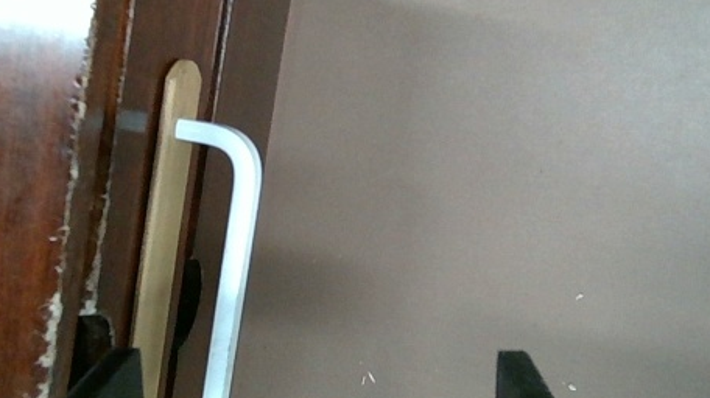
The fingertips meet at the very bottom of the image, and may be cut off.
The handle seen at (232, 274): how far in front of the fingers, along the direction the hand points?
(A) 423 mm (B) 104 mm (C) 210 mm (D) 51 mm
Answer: (D)
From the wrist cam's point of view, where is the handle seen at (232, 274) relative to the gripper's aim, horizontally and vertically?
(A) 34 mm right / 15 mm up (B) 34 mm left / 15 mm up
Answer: (B)
